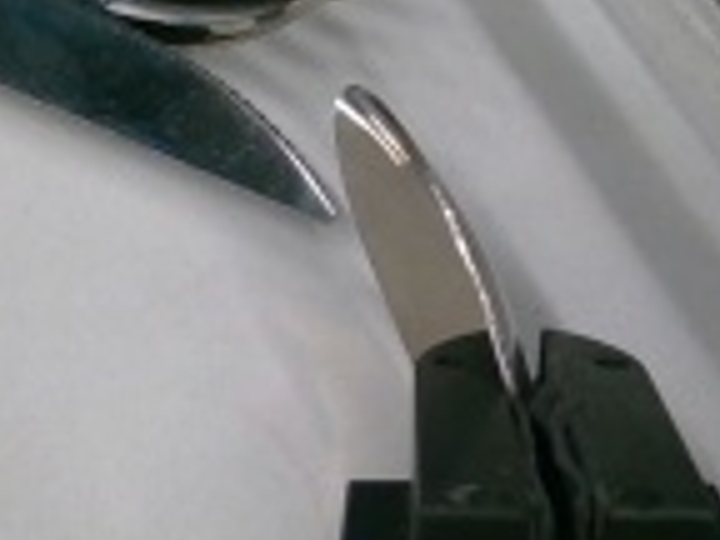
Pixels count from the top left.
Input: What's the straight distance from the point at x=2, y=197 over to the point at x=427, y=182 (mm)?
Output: It comes to 53 millimeters.
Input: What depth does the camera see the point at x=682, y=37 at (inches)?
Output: 6 inches, roughly.
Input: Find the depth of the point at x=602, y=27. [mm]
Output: I'd estimate 141 millimeters.
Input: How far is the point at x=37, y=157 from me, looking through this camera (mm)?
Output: The camera is 135 millimeters from the point at x=37, y=157.
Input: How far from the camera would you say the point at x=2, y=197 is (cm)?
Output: The depth is 13 centimeters.
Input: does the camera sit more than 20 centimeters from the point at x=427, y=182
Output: No
